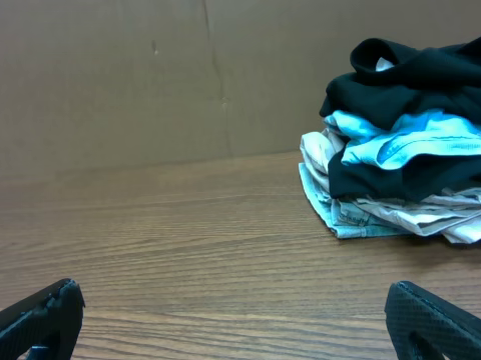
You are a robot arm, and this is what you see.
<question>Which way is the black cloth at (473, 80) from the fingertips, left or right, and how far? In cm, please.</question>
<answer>22.3 cm right.</answer>
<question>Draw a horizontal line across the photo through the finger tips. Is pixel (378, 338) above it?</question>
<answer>No.</answer>
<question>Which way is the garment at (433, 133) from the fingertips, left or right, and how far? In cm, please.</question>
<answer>18.6 cm right.</answer>
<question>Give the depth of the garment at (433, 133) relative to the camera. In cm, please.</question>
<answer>30.3 cm.</answer>
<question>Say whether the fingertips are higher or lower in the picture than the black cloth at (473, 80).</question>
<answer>Lower.</answer>
